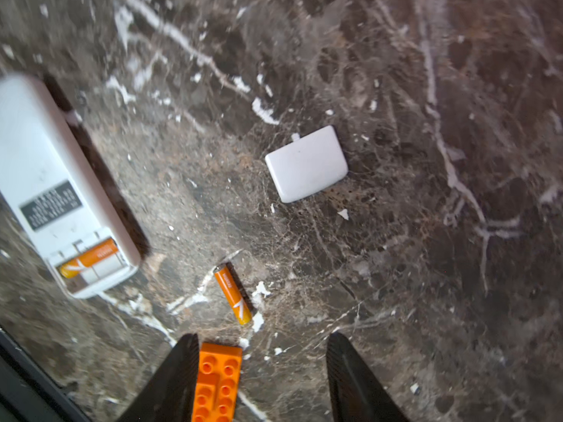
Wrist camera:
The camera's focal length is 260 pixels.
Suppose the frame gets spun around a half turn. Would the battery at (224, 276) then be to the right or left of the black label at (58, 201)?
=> Left
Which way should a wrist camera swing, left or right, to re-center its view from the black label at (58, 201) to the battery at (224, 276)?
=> Right
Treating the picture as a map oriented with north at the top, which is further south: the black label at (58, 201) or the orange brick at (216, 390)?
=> The orange brick
